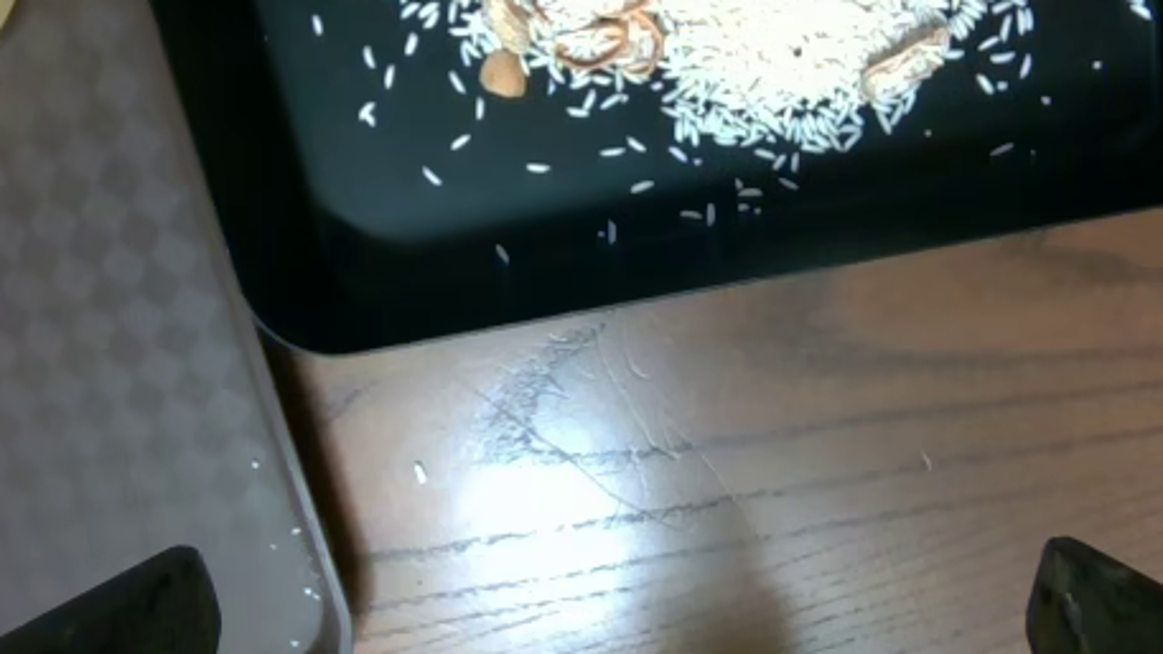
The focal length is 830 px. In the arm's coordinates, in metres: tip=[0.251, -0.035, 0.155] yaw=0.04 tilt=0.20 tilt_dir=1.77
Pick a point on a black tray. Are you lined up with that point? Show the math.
Black tray: pixel (362, 245)
Spot straight below the gripper: (626, 302)
Gap right in the image: about -0.082 m
Gap up in the image: about 0.018 m
Image right, in the arm's axes = (cos(yaw), sin(yaw)) = (cos(0.04), sin(0.04)) = (0.999, 0.040)
Image up, in the arm's axes = (-sin(yaw), cos(yaw)) = (-0.040, 0.999)
Move = gap right * image right + gap up * image up = -0.082 * (0.999, 0.040) + 0.018 * (-0.040, 0.999) = (-0.083, 0.015) m
Goal = tip + move = (0.251, -0.035) + (-0.083, 0.015) = (0.168, -0.020) m
Length of the move = sqrt((-0.083)^2 + 0.015^2) = 0.084 m
Lined up (within 0.02 m)? 0.084 >= 0.02, so no
